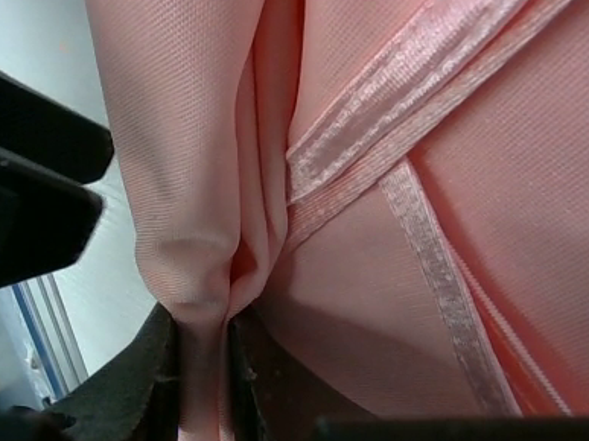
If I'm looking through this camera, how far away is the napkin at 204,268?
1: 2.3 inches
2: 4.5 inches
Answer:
2
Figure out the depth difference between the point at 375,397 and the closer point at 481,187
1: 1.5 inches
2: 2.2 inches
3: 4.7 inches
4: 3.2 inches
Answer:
1
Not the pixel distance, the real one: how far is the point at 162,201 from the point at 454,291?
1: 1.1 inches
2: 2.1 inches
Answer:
2
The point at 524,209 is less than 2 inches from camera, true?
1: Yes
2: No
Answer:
2
